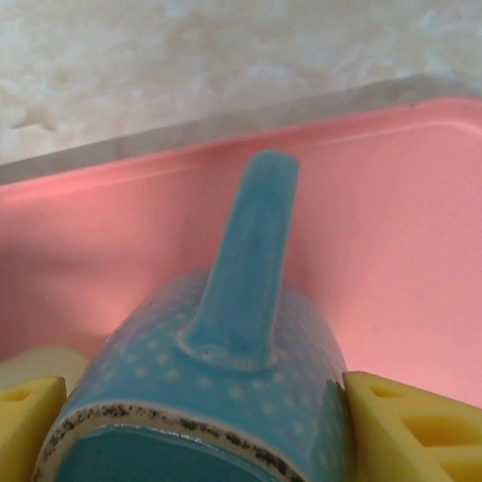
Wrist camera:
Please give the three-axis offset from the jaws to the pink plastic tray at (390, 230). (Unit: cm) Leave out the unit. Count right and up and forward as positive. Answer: (+8.9, +0.2, +9.1)
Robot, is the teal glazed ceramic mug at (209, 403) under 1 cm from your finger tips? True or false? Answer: False.
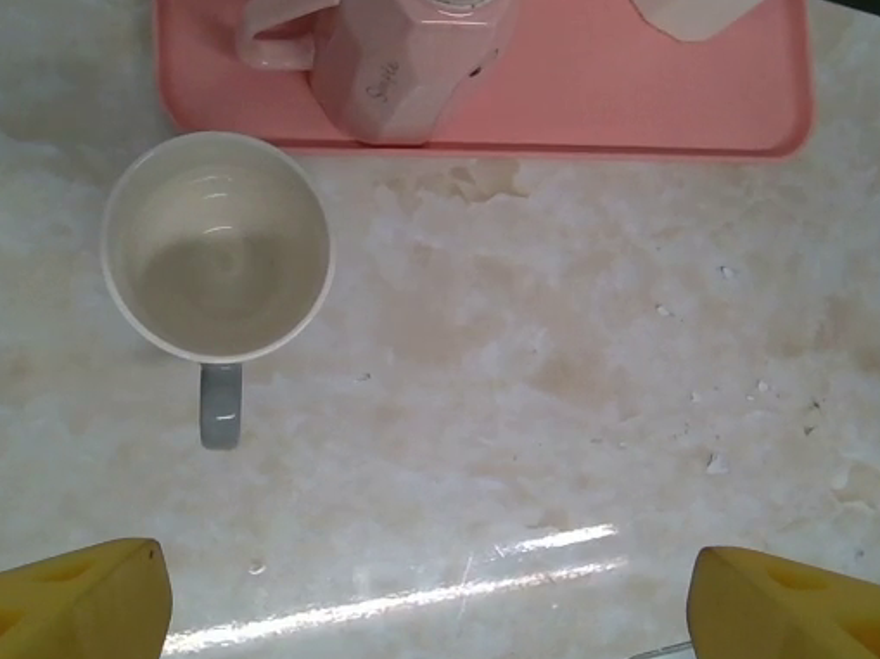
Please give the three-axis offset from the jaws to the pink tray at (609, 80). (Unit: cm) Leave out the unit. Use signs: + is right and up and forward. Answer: (+10.4, +2.8, +34.6)
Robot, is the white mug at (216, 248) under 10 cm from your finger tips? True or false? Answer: False.
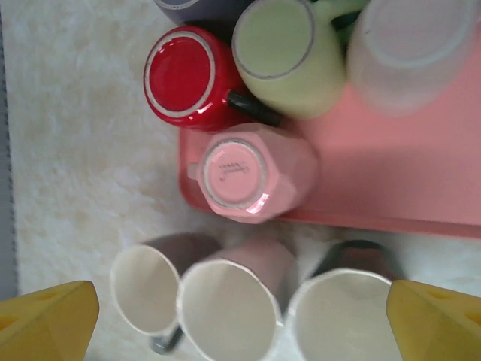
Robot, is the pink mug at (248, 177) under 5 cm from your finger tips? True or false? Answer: False.
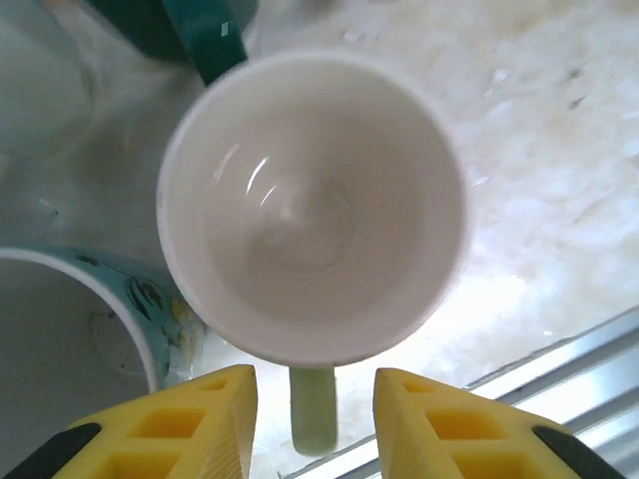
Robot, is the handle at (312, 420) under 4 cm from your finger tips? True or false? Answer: True.
